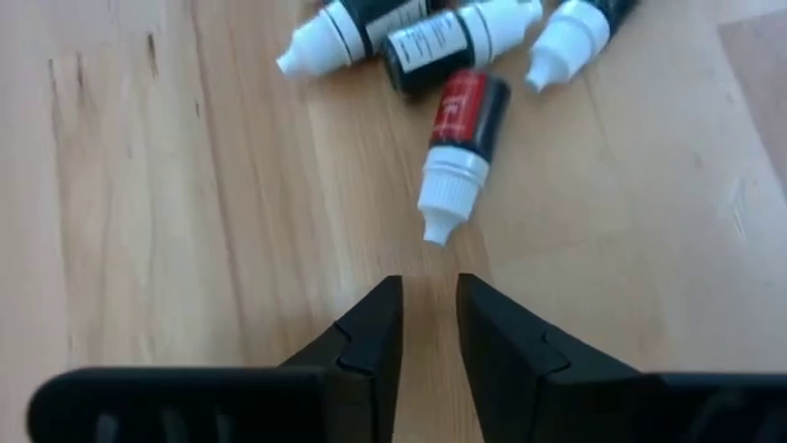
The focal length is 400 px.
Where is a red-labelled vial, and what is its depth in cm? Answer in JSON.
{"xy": [476, 92], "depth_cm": 10.7}
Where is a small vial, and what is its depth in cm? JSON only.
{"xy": [458, 41], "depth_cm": 11.0}
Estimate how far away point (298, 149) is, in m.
0.127
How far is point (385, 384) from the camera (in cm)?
6.9
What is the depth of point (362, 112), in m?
0.127
